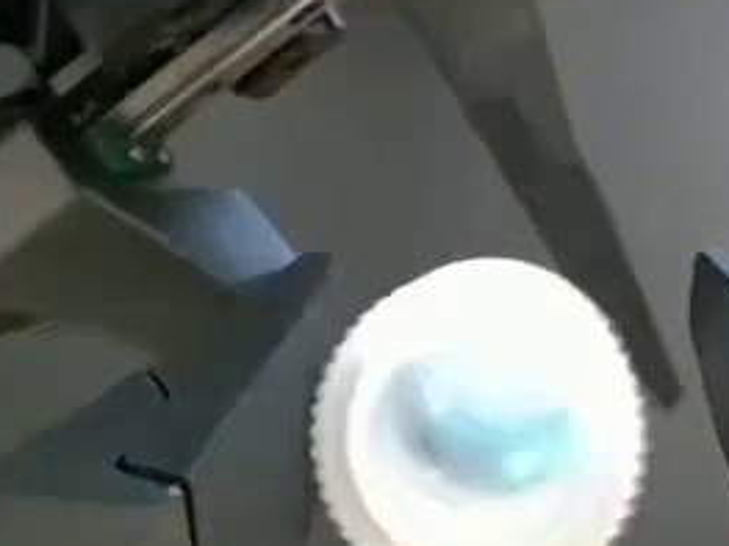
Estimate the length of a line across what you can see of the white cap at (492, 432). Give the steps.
Physical size ≈ 3.2 cm
Edge pixels: (329, 514), (627, 365)
Size in the image = √((627 − 329)² + (514 − 365)²) = 333 px
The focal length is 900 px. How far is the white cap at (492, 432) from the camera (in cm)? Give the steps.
Distance = focal length × physical size ÷ size in the image = 900 × 3.2 ÷ 333 = 8.6 cm
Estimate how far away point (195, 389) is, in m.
0.072
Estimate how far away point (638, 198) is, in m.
0.531
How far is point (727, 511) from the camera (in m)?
0.437
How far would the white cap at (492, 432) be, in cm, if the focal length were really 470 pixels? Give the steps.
Distance = focal length × physical size ÷ size in the image = 470 × 3.2 ÷ 333 = 4.5 cm
